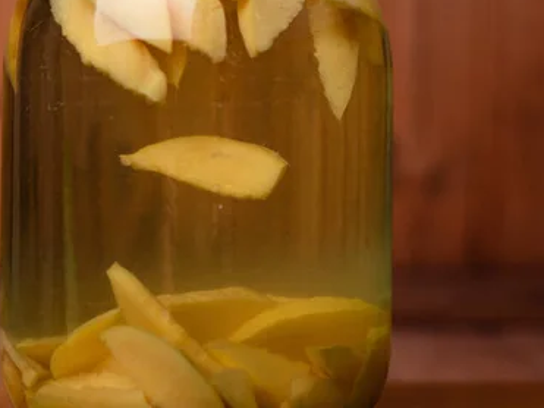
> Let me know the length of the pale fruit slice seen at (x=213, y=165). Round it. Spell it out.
Six centimetres.
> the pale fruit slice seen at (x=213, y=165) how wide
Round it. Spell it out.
Two centimetres.
